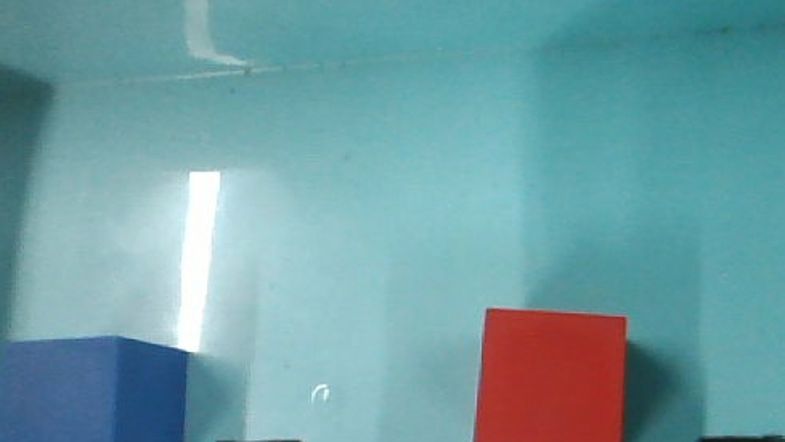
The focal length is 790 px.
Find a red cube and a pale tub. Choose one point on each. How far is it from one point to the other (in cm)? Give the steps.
Red cube: pixel (551, 384), depth ≈ 19.2 cm
Pale tub: pixel (456, 18), depth ≈ 23.7 cm
Offset in the image plane ≈ 10.6 cm
Depth offset = 23.7 − 19.2 = 4.5 cm
Straight-line distance = √(offset in the image plane² + depth offset²) = √(10.6² + 4.5²) = 11.5 cm
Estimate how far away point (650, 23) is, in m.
0.240
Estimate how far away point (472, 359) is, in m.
0.231
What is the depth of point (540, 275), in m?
0.234
